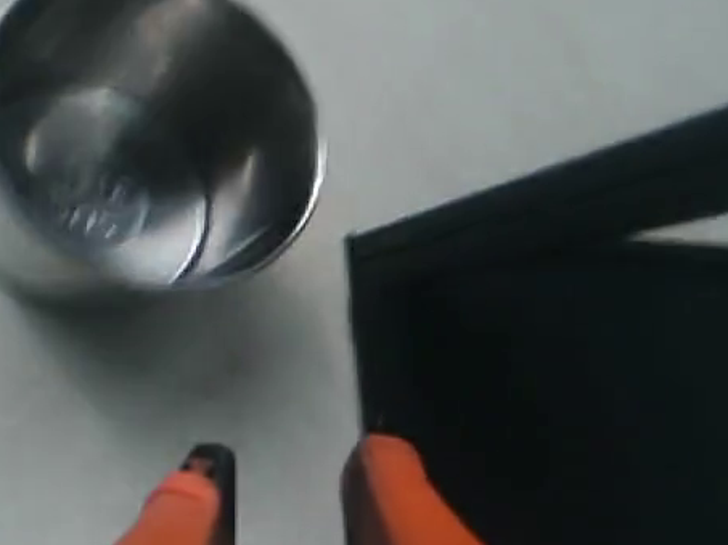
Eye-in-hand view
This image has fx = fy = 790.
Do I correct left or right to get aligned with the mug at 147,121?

left

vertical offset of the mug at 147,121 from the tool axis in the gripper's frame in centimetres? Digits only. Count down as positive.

-3.7

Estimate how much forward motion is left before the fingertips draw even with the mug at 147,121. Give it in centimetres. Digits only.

13.8

